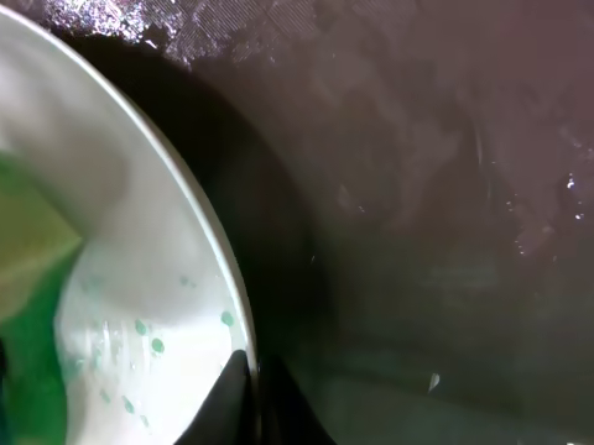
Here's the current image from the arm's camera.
Give the depth of the spot at 16,389 relative to the camera.

10.9 centimetres.

Hey, which is nearer the camera, the spot at 41,224 or the spot at 582,161?

The spot at 582,161.

Is the spot at 61,210 farther from the camera than the spot at 385,135? (Y/N)

Y.

what is distance between the spot at 61,210 and the spot at 16,389

5.5 centimetres.

Depth of the spot at 30,307 from the viewer?

10.7 centimetres.

Estimate how far from the lens the spot at 45,41 is.

9.4 centimetres.

